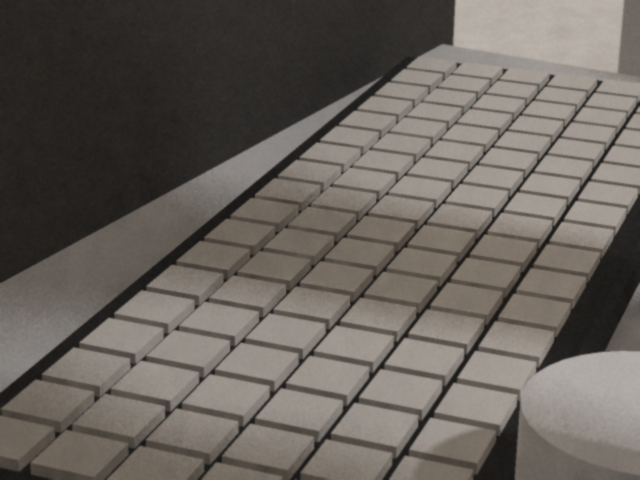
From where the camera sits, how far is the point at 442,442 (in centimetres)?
37.6

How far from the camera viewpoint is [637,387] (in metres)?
0.348

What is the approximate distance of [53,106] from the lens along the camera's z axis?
1.637 feet

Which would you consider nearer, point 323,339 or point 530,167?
point 323,339

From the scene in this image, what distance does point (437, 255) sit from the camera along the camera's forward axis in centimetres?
47.6

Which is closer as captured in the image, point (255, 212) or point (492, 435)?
point (492, 435)

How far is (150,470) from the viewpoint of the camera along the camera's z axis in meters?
0.362

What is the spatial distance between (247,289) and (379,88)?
7.86 inches

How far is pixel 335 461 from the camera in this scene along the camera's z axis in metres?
0.367

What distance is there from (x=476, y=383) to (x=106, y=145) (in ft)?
0.579

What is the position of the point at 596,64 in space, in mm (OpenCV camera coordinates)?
(536, -340, 3181)

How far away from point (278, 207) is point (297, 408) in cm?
12.9

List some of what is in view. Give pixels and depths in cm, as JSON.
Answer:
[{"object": "keyboard", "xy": [361, 296], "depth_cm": 45.6}]

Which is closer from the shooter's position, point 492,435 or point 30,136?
point 492,435

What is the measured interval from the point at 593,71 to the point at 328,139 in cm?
18.4

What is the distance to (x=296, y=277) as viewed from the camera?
1.517ft

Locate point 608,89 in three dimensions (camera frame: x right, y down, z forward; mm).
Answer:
(110, -57, 626)

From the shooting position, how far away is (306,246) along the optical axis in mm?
480
